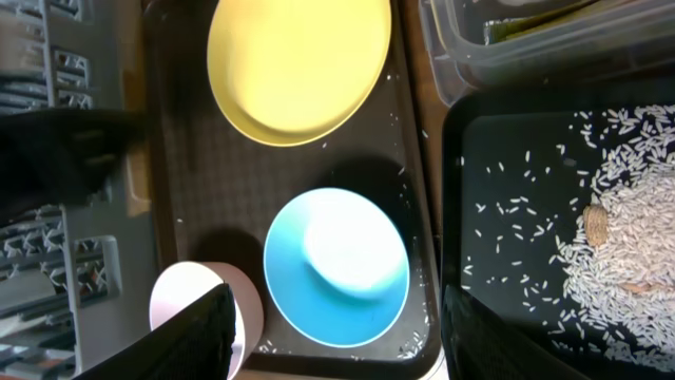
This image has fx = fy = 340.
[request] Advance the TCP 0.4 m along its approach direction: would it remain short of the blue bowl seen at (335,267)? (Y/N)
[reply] N
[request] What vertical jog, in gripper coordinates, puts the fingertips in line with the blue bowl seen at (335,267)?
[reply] down by 0.117 m
